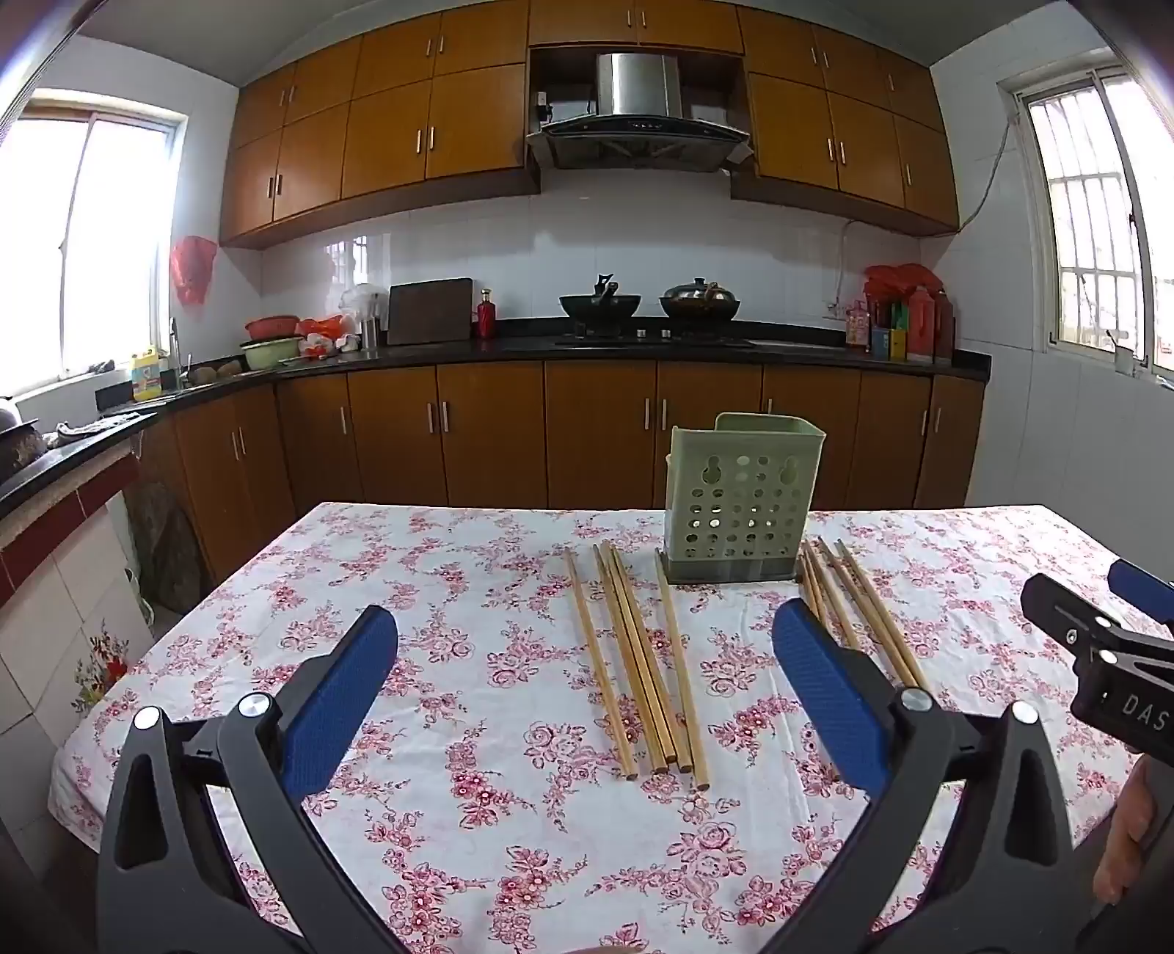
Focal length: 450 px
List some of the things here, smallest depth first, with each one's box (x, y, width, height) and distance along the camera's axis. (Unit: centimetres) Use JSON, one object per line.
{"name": "wooden chopstick", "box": [592, 545, 75, 228], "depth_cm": 21.2}
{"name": "wooden chopstick", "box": [655, 550, 55, 241], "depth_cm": 22.4}
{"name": "wooden chopstick", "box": [605, 542, 72, 221], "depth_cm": 24.4}
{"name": "green plastic utensil holder", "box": [665, 413, 160, 171], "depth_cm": 36.0}
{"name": "stainless steel range hood", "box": [527, 53, 224, 119], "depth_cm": 125.6}
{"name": "black wok", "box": [560, 275, 81, 47], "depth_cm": 153.1}
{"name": "black wok", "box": [660, 297, 80, 24], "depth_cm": 155.6}
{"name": "red plastic bag", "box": [864, 263, 80, 38], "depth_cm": 165.2}
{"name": "black gas stove", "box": [563, 316, 191, 33], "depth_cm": 170.7}
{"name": "red bottle", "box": [476, 288, 20, 51], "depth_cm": 186.4}
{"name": "red plastic bag", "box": [297, 315, 46, 26], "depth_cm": 186.7}
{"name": "dark cutting board", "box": [387, 278, 87, 67], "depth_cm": 187.8}

